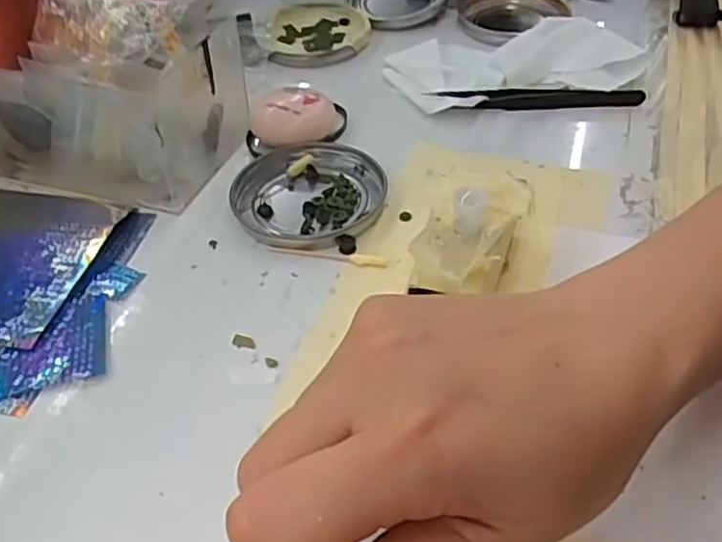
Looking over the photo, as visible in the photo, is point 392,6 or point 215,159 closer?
point 215,159

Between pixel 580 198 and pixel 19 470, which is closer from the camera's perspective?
pixel 19 470

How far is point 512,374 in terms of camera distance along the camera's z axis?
0.169 meters

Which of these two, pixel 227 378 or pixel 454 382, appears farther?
pixel 227 378

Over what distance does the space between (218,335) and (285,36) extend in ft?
0.932

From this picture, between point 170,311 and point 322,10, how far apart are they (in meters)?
0.300

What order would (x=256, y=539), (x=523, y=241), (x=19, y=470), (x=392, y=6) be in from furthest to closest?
(x=392, y=6)
(x=523, y=241)
(x=19, y=470)
(x=256, y=539)

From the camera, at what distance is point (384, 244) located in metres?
0.336

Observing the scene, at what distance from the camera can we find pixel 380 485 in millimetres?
150

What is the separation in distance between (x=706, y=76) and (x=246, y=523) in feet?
1.289

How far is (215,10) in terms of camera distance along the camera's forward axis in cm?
51.5

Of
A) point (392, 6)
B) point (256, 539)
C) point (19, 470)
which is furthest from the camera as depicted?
point (392, 6)

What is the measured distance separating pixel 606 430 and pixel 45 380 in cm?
22.1

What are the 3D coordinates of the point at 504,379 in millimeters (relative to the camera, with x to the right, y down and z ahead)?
(35, 26, 167)

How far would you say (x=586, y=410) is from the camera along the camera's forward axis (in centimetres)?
16.8

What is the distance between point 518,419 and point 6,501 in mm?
193

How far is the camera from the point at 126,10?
1.265 ft

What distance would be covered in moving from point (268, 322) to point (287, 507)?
15.7cm

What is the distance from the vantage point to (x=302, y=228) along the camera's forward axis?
1.131ft

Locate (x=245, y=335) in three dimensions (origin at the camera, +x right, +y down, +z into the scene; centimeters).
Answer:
(-5.0, 2.8, 29.8)

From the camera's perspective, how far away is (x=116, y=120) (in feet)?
1.071

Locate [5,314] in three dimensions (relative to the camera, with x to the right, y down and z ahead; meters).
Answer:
(-0.157, 0.019, 0.308)

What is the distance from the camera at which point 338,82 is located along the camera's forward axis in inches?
17.64
